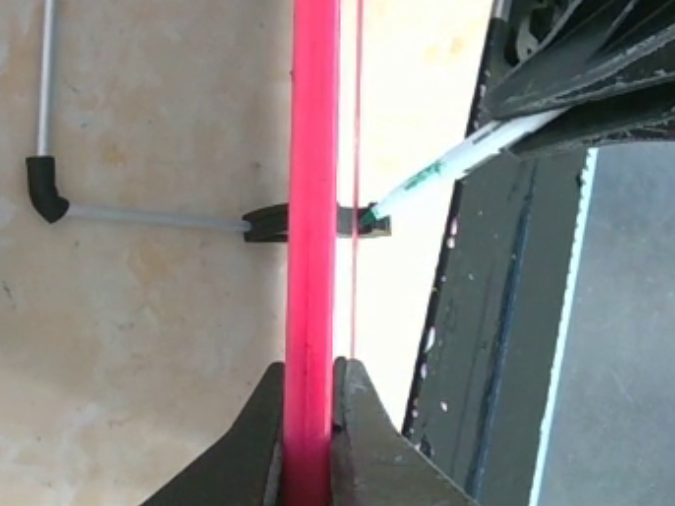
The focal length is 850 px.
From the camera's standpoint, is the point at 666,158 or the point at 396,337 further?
the point at 666,158

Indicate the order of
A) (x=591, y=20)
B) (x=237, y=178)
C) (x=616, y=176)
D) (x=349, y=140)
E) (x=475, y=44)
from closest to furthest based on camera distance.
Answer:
(x=591, y=20) < (x=237, y=178) < (x=349, y=140) < (x=475, y=44) < (x=616, y=176)

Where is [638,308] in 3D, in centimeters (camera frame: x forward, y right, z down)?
(63.8, 22.3, 4.1)

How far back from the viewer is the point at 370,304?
1.477 feet

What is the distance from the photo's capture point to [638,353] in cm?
63.5

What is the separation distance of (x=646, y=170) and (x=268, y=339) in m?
0.38

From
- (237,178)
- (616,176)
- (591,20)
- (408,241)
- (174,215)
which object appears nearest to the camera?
(591,20)

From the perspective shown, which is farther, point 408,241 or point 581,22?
point 408,241

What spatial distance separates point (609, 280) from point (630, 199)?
0.225 feet

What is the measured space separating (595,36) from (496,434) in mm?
306

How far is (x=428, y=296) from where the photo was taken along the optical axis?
483 mm

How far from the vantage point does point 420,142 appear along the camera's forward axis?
19.03 inches

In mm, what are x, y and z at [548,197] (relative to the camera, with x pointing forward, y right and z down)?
(561, 137, -36)

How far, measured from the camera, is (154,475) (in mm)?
355

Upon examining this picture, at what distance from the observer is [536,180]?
55.2 cm

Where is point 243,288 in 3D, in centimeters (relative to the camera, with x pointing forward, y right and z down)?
(39.2, -4.4, 1.6)

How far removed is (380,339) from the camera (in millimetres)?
454

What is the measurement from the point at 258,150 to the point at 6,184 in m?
0.12

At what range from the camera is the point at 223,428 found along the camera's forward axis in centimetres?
38.1

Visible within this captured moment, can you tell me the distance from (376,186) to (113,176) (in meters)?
0.16

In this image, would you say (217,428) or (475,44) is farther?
(475,44)

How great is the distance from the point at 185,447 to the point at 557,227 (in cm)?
30.8

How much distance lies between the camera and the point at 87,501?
333 mm
